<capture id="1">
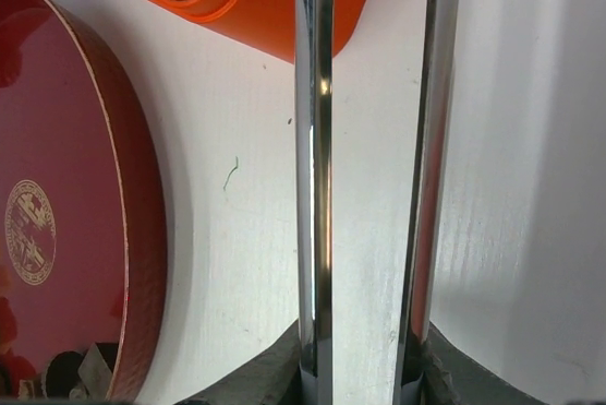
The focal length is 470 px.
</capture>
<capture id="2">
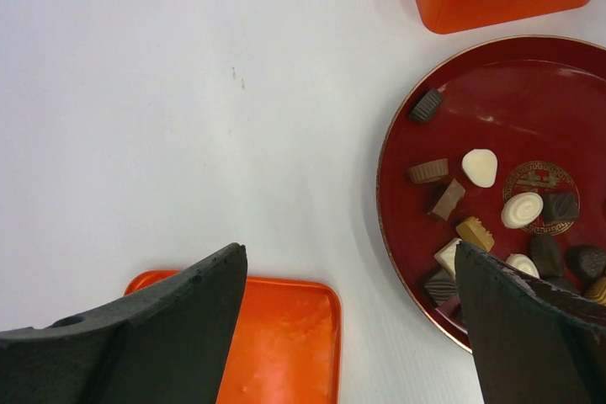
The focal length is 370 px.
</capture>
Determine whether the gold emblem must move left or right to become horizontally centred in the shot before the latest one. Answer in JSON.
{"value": "right"}
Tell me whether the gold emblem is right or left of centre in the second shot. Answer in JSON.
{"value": "right"}
